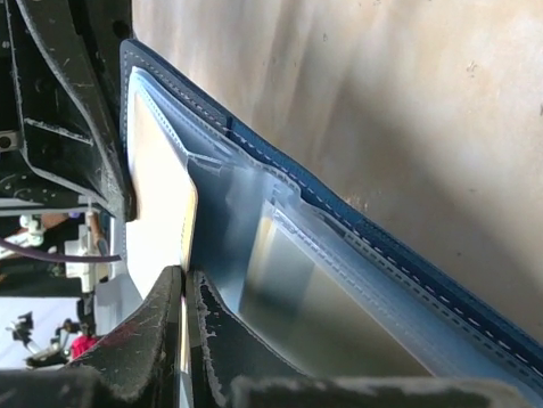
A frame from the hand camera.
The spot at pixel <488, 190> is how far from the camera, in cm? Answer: It's about 10.8 centimeters away.
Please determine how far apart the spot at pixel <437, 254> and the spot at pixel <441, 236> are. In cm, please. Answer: Just about 0.5 centimeters.
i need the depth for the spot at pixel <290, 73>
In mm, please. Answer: The depth is 191 millimeters.
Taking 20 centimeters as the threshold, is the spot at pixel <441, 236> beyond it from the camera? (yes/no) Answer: no
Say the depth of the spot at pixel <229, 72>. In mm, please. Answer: It's 256 millimeters away.
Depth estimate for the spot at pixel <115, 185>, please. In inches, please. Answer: Approximately 7.0 inches.
